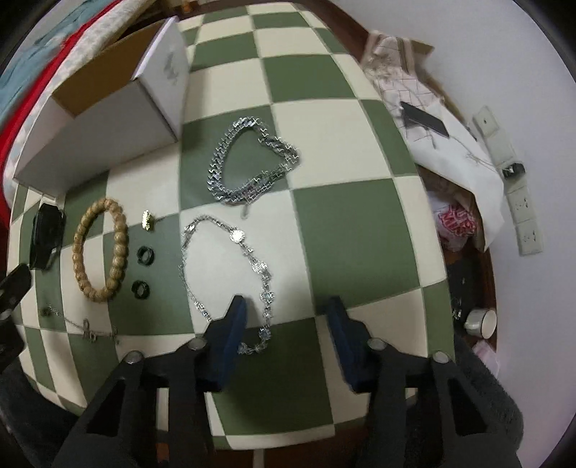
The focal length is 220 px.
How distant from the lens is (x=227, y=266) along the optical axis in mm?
130

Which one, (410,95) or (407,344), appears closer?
(407,344)

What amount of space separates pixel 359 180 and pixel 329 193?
0.080ft

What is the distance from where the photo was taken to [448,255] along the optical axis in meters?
0.559

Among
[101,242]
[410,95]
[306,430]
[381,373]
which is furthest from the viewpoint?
[410,95]

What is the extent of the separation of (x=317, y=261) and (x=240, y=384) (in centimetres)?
9.2

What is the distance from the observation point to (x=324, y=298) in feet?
0.418

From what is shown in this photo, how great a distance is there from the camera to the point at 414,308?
4.97 inches

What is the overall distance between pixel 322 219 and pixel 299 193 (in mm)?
22

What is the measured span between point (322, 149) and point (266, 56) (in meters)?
0.135

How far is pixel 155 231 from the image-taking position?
134mm

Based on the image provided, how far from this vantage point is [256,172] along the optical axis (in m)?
0.141

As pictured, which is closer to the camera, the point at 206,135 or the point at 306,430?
the point at 306,430

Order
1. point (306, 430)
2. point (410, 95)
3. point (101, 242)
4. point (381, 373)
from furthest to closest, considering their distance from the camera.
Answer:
point (410, 95) → point (101, 242) → point (306, 430) → point (381, 373)

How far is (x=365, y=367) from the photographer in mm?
70

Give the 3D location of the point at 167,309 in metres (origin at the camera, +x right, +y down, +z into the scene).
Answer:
(-0.077, 0.042, 0.125)

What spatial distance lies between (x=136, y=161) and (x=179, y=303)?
0.122 m

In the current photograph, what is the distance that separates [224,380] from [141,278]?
0.332 feet

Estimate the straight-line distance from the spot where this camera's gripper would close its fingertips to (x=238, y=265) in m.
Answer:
0.038

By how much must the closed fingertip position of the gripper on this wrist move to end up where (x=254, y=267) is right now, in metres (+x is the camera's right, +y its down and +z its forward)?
(-0.020, -0.023, 0.001)

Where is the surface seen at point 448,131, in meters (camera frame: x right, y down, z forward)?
(0.453, -0.318, 0.438)

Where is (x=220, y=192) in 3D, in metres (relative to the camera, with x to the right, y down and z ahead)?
(-0.043, -0.034, 0.138)

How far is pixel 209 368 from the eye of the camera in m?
0.068

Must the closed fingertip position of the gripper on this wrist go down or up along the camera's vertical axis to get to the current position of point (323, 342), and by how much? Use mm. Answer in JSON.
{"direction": "down", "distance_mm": 22}

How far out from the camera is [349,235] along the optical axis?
134 mm

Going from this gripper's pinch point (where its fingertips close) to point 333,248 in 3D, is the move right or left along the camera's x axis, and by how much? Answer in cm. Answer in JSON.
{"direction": "right", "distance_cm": 2.7}

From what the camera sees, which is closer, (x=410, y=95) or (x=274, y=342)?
(x=274, y=342)
